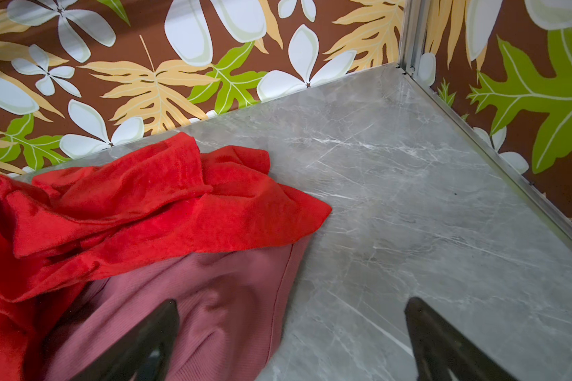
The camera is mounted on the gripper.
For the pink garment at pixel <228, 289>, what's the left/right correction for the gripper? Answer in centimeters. Roughly 4.8 cm left for the pink garment at pixel <228, 289>.
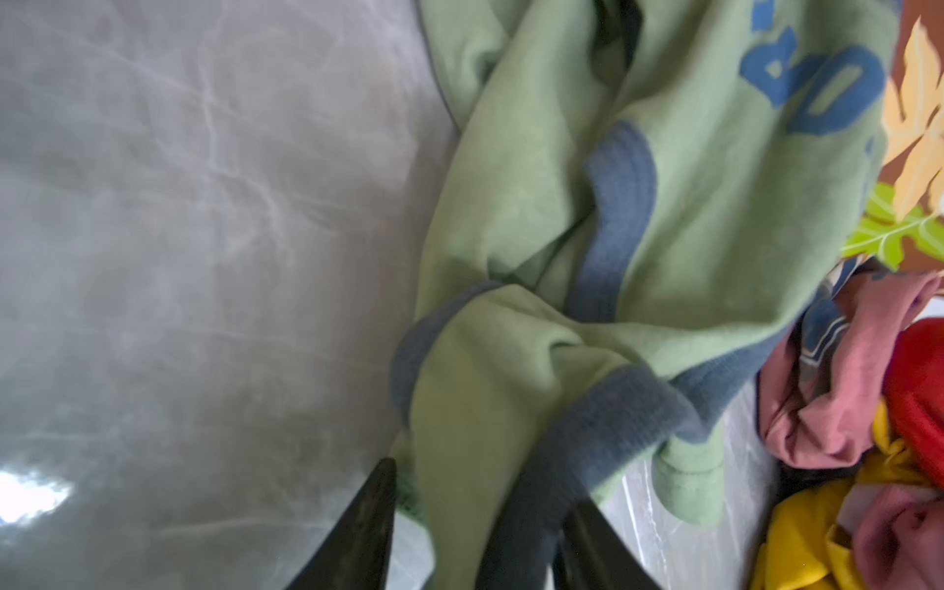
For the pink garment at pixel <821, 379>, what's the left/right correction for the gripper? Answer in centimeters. Roughly 25.9 cm right for the pink garment at pixel <821, 379>.
